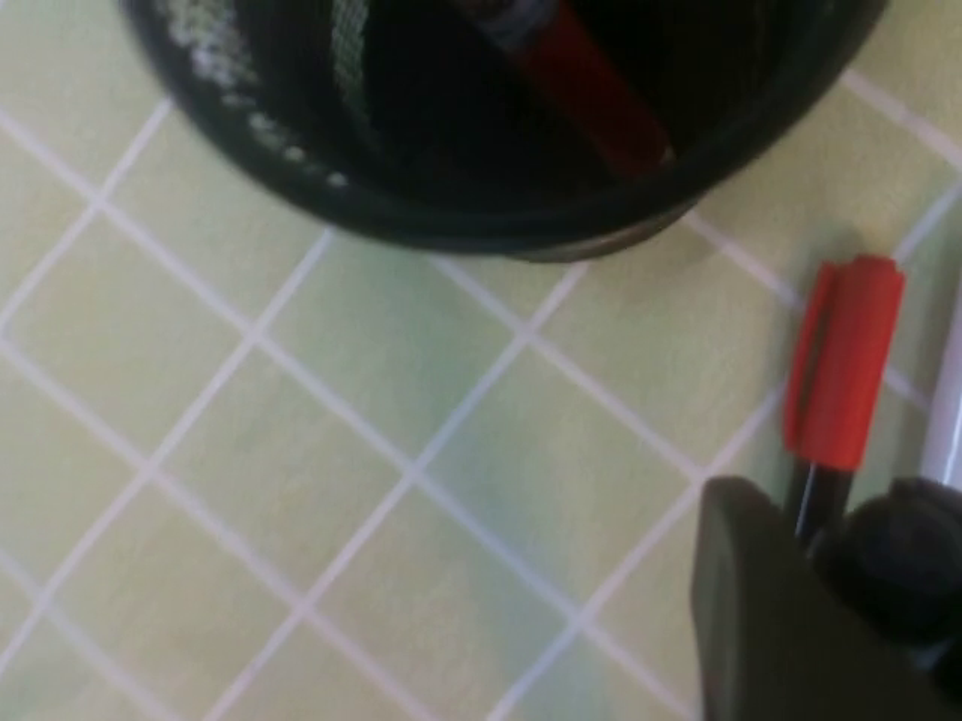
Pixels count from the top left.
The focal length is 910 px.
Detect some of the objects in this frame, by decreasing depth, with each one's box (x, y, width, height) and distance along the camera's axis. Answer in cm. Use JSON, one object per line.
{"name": "black mesh pen holder", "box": [122, 0, 763, 260], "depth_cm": 19.4}
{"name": "red marker", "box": [783, 255, 122, 292], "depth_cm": 17.7}
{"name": "white pen", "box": [921, 284, 41, 206], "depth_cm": 17.6}
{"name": "red marker", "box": [455, 0, 217, 179], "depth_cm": 14.4}

